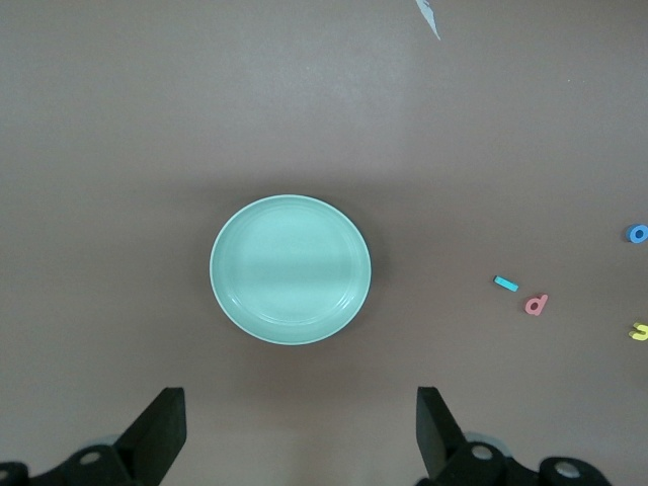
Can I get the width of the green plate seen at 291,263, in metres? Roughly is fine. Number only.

0.20

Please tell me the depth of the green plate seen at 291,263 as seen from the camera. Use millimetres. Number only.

506

